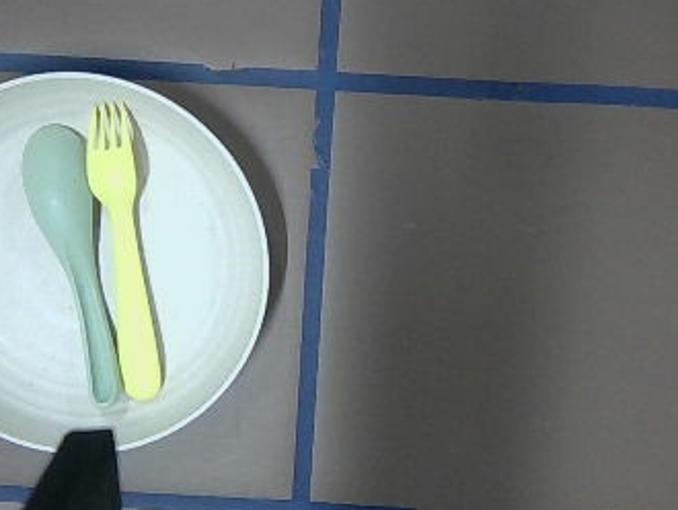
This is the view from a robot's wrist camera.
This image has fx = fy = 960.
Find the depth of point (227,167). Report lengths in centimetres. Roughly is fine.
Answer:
50 cm
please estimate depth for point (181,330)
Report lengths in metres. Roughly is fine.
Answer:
0.52 m
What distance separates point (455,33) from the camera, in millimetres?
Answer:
488 mm
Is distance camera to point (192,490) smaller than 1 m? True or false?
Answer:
true
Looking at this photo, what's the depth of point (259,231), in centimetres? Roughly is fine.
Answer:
50 cm
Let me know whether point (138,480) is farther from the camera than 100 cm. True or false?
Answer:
false
